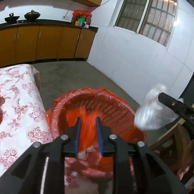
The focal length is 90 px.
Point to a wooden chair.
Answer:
(178, 141)

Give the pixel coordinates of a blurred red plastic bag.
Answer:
(87,119)

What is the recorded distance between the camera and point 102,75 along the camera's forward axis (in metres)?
1.737

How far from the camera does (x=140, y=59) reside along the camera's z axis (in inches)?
47.28

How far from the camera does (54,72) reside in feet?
4.156

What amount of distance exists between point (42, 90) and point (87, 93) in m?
0.854

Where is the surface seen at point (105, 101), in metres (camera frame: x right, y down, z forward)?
(0.033, 0.015, 0.341)

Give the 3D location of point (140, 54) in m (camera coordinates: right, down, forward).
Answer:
(0.678, -0.637, 1.173)

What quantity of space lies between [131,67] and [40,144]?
1.507 metres

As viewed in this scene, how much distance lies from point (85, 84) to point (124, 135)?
1057 millimetres

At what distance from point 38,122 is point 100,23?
2103mm

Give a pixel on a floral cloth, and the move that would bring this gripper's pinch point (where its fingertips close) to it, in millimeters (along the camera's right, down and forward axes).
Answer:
(19, 104), offset (-188, -16, 44)

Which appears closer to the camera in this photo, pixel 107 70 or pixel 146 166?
pixel 146 166

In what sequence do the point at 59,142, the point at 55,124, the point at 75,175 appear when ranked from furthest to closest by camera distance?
the point at 55,124, the point at 75,175, the point at 59,142

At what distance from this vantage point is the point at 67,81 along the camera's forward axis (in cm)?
120.1

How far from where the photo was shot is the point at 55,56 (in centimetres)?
149.3

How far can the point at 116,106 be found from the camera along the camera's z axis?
1.124 feet

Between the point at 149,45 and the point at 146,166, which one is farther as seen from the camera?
the point at 149,45

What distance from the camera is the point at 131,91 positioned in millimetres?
1441

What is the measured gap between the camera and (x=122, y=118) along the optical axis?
342mm
